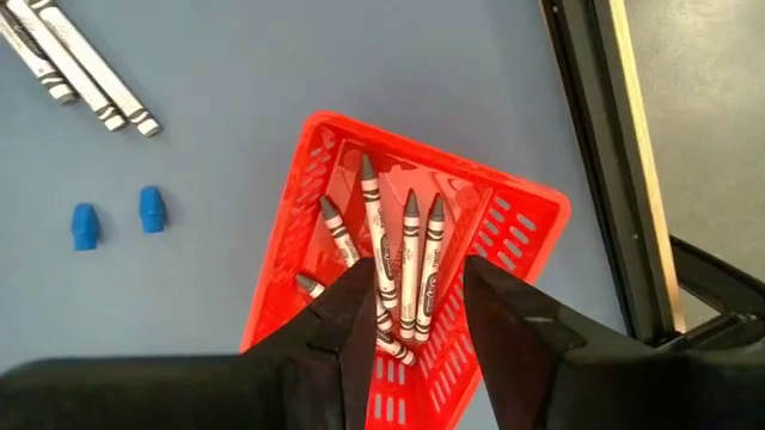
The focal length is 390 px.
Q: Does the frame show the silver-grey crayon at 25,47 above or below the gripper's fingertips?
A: above
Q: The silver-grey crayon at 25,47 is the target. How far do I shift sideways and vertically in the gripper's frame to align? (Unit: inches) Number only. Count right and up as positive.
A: [-7.0, 2.6]
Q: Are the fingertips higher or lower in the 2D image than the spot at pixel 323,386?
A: higher
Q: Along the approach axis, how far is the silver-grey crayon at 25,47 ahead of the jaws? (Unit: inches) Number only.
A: 3.9
